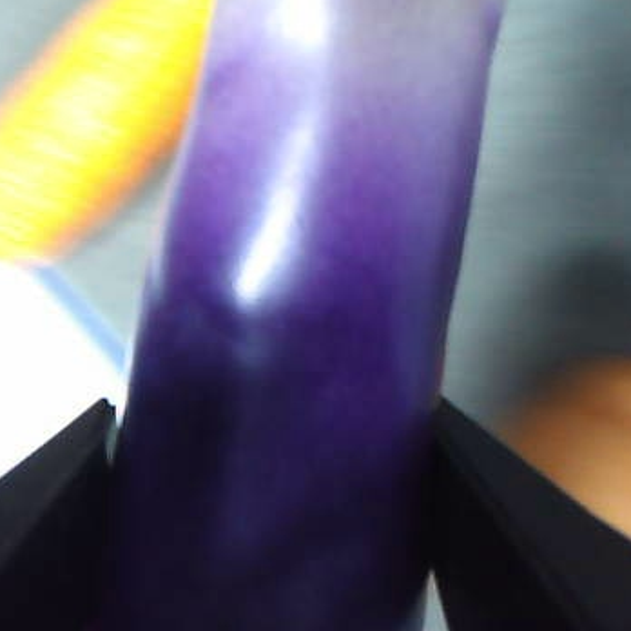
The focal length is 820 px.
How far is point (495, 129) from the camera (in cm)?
27.1
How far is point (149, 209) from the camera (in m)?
0.287
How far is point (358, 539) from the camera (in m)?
0.083
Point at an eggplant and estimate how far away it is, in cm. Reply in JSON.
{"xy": [309, 338], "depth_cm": 8.0}
